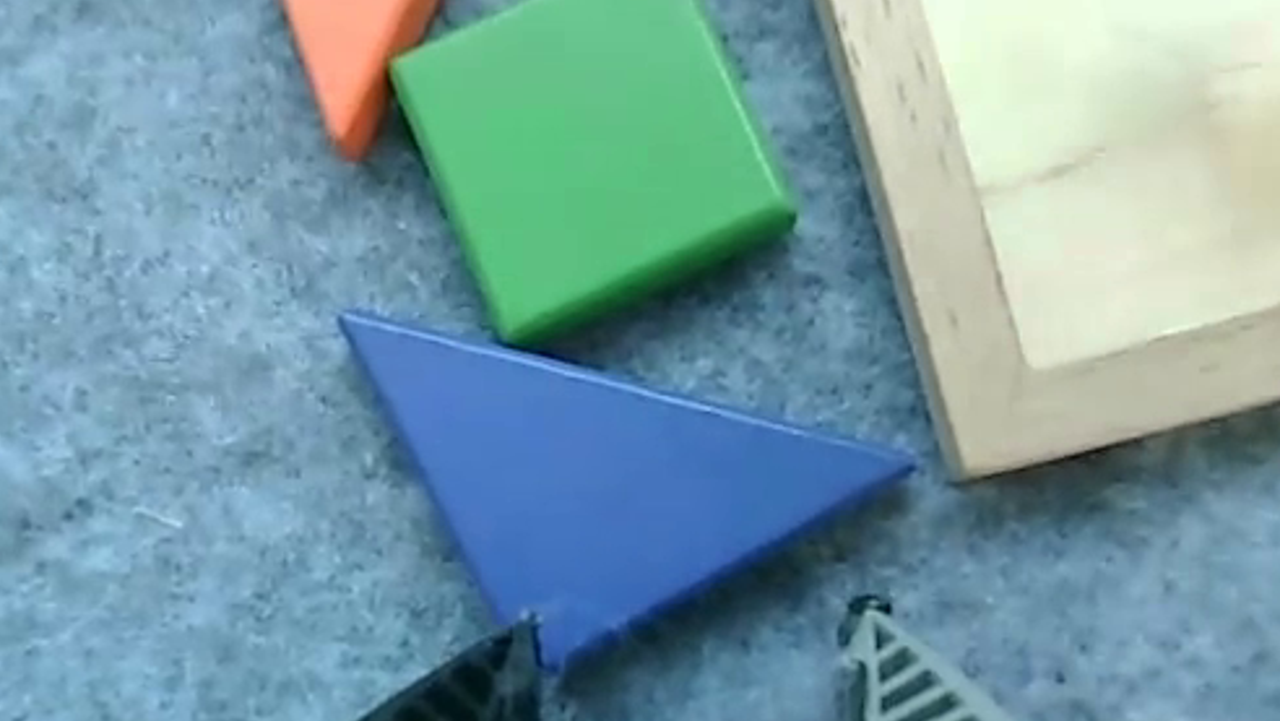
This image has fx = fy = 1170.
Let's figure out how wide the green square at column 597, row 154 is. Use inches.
1.3 inches
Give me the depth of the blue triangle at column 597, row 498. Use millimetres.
The camera is 124 millimetres from the blue triangle at column 597, row 498.
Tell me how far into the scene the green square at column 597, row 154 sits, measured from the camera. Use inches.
5.0 inches from the camera.
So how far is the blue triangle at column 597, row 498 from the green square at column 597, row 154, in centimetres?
It's about 3.7 centimetres.
